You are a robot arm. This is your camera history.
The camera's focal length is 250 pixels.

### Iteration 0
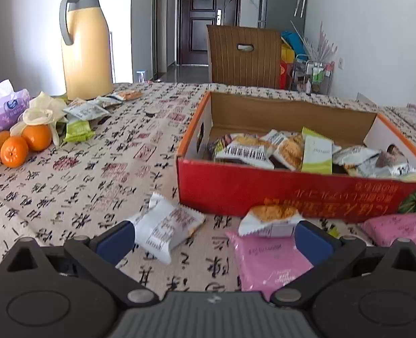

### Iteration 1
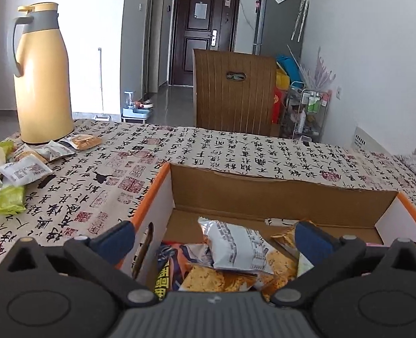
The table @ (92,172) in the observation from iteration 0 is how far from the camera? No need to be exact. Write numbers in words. three hundred thirty millimetres
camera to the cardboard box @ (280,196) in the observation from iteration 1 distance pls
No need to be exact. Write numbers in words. three hundred two millimetres
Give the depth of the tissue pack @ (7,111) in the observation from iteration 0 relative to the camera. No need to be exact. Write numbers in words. three hundred fifty-six millimetres
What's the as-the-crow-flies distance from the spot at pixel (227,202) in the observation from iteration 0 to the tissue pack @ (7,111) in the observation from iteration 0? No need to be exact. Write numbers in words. four hundred thirty-nine millimetres
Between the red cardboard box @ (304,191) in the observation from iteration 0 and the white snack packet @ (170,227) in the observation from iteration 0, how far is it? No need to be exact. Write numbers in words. one hundred thirty-two millimetres
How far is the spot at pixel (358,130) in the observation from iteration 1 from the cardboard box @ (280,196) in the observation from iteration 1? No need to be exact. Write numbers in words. one thousand three hundred sixty-six millimetres
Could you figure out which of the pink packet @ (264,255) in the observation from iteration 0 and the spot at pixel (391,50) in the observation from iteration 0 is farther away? the spot at pixel (391,50) in the observation from iteration 0
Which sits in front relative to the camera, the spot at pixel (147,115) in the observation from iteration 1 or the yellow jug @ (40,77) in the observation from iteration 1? the yellow jug @ (40,77) in the observation from iteration 1
